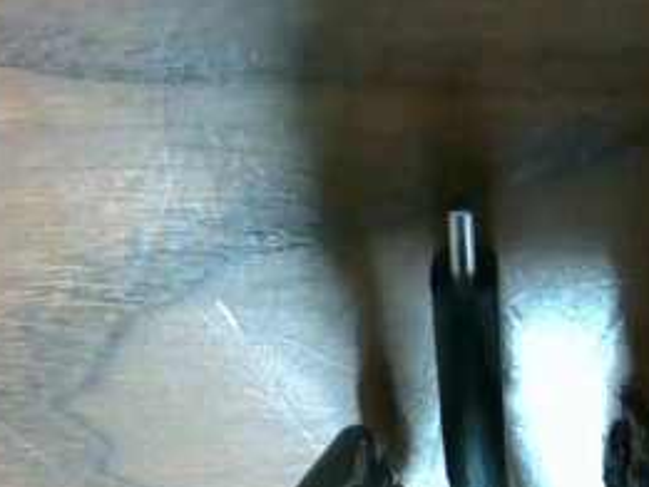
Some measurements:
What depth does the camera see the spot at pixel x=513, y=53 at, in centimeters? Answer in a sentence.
The spot at pixel x=513, y=53 sits about 7.1 cm away.
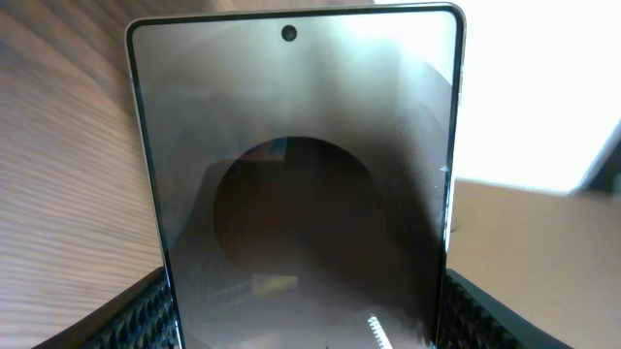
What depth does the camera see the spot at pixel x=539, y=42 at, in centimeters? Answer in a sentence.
The spot at pixel x=539, y=42 sits about 46.7 cm away.
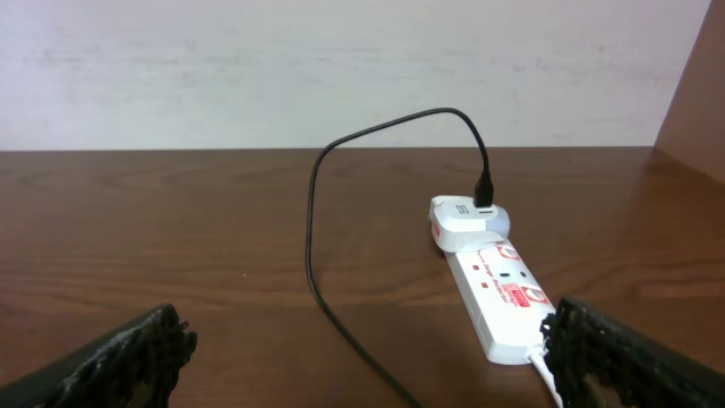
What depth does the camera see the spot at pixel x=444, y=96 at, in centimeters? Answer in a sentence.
The spot at pixel x=444, y=96 sits about 59.2 cm away.
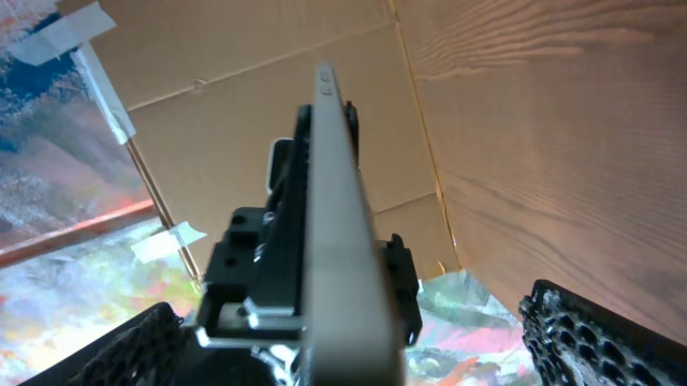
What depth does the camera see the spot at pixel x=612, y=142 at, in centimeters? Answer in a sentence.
The spot at pixel x=612, y=142 sits about 30.1 cm away.
